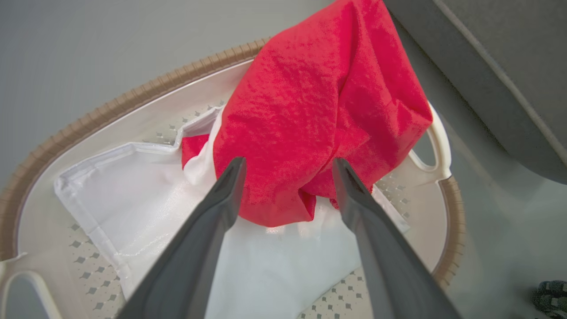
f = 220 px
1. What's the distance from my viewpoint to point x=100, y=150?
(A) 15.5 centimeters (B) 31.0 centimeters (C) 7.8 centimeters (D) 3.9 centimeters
(A) 15.5 centimeters
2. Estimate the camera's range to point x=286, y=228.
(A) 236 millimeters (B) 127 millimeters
(A) 236 millimeters
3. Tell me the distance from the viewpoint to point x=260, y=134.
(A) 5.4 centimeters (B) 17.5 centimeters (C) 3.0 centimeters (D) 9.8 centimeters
(B) 17.5 centimeters
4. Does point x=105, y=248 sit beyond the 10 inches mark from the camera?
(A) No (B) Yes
(A) No
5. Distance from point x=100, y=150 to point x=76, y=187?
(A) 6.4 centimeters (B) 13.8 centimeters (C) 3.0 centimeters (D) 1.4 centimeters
(C) 3.0 centimeters
